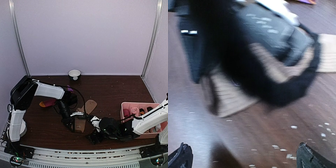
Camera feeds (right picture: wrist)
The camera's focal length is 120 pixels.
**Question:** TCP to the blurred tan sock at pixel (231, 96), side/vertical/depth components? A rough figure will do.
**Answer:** Left by 1 centimetre, then up by 2 centimetres, then forward by 7 centimetres

